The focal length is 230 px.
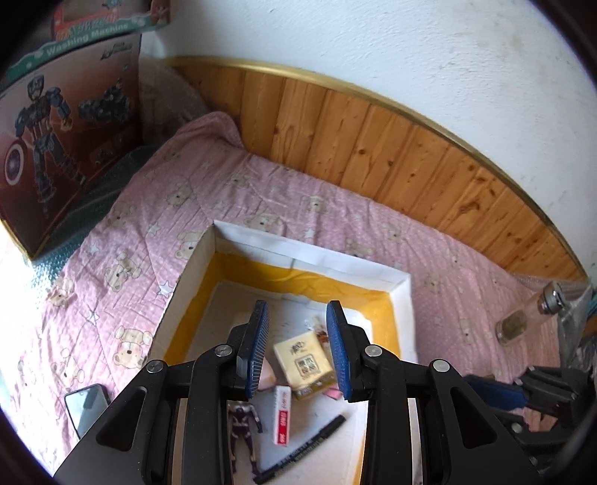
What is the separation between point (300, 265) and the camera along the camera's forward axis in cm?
24.5

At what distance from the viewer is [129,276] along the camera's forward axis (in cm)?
27.5

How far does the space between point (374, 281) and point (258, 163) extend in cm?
38.5

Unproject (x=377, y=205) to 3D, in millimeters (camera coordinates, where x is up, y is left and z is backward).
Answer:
(97, -186, -496)

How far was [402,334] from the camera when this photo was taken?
0.211m

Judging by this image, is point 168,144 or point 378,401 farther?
point 168,144

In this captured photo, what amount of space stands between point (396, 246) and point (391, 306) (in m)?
0.214

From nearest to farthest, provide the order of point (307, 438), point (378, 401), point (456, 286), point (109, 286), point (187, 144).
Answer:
point (378, 401), point (307, 438), point (109, 286), point (456, 286), point (187, 144)

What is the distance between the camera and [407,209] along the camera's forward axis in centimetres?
50.4

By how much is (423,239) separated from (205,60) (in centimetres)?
65.1

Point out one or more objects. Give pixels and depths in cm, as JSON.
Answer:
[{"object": "box", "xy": [400, 298], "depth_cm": 23.4}]

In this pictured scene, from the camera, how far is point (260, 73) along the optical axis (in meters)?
0.377

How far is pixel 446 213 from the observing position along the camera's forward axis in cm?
46.8

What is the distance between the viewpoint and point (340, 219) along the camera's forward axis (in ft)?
1.450

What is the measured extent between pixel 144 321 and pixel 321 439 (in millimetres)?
263

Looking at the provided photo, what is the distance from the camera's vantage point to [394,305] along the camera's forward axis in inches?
9.65

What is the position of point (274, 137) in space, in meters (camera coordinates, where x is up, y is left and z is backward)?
(0.251, 0.048, -0.483)
